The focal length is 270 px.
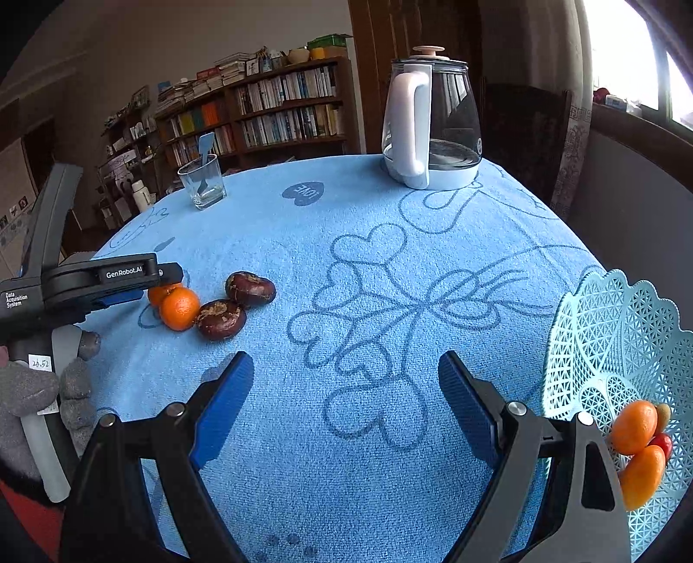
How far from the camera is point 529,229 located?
245 millimetres

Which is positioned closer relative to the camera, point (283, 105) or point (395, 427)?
point (395, 427)

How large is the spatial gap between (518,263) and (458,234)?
0.227 ft

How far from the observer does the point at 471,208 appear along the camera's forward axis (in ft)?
0.930

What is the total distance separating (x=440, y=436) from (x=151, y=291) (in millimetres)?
264

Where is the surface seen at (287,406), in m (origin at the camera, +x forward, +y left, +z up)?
(0.152, 0.035, -0.077)

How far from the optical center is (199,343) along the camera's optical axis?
193 millimetres

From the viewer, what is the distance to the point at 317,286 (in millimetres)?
224

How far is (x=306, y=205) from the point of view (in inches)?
13.08

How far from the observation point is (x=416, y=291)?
0.206 m

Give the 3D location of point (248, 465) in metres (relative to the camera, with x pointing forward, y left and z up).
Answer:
(0.123, 0.056, -0.108)

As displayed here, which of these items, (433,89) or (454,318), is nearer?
(454,318)

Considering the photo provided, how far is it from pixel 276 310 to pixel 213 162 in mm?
301

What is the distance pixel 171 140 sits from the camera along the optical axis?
1.672 meters

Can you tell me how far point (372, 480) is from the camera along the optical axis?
0.375 feet

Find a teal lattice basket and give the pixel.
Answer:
[615, 329]

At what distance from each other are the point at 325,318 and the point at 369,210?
159 mm

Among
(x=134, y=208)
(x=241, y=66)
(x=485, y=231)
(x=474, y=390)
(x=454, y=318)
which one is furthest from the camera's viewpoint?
(x=134, y=208)
